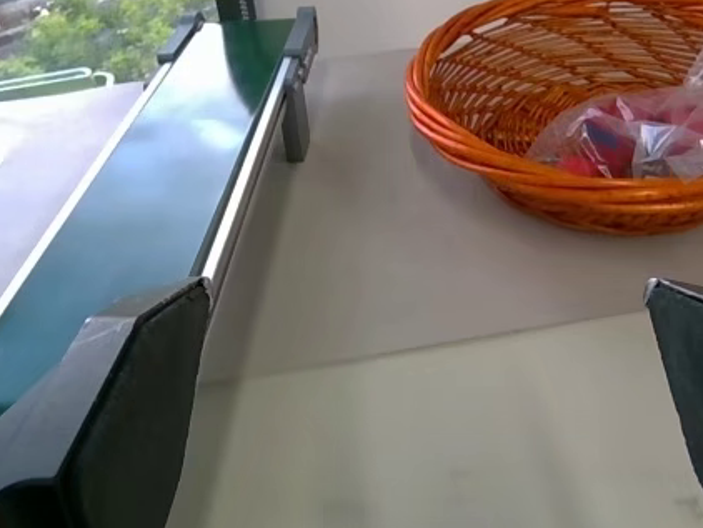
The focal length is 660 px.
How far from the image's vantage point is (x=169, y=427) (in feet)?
0.280

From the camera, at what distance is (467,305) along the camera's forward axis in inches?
13.63

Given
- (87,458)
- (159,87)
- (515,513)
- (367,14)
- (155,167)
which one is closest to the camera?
(87,458)

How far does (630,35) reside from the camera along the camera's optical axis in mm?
485

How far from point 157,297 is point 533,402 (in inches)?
9.27

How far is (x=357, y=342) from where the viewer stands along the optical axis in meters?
0.333

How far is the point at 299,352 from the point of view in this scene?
0.331 metres

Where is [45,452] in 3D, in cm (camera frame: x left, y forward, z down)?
(2.9, 6.2, 1.8)

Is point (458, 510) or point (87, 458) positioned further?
point (458, 510)

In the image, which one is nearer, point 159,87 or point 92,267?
point 92,267

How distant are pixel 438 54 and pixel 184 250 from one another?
249mm

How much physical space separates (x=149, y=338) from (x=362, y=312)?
0.893 ft

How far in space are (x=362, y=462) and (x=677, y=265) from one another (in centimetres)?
21.0

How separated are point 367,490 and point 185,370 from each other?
0.620 feet

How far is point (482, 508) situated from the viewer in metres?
0.253

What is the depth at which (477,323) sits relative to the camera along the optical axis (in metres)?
0.336

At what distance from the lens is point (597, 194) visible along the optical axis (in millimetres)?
320

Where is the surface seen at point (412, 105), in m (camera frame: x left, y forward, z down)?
(-0.037, 0.397, -0.096)

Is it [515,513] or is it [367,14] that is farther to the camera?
[367,14]

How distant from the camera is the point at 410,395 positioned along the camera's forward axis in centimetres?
30.2

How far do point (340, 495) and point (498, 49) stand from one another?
0.355 meters

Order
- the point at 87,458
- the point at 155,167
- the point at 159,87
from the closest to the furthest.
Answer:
the point at 87,458
the point at 155,167
the point at 159,87

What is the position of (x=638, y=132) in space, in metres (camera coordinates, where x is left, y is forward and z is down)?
(-0.150, 0.337, -0.069)
